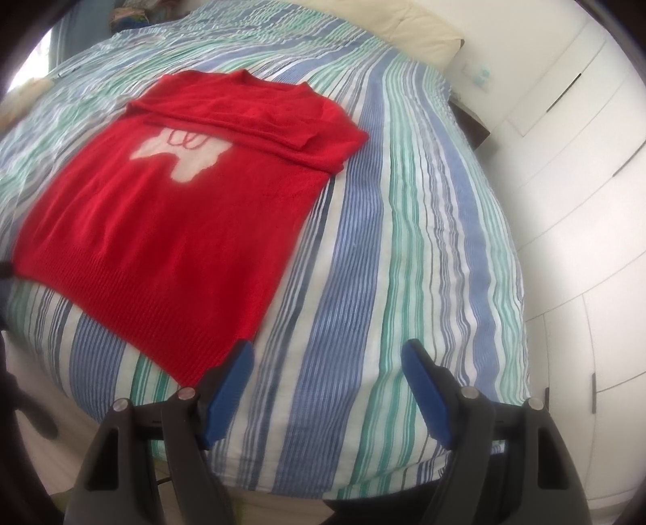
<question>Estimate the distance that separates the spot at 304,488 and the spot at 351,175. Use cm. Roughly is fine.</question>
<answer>37</answer>
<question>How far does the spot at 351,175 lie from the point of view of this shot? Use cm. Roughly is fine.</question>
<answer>32</answer>
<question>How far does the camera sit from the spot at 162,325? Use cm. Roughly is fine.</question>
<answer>16</answer>
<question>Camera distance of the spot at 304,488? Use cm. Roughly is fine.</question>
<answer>16</answer>
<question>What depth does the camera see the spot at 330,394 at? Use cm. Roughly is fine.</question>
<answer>19</answer>
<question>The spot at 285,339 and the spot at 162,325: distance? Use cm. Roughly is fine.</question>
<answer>10</answer>
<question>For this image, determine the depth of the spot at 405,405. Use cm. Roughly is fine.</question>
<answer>21</answer>
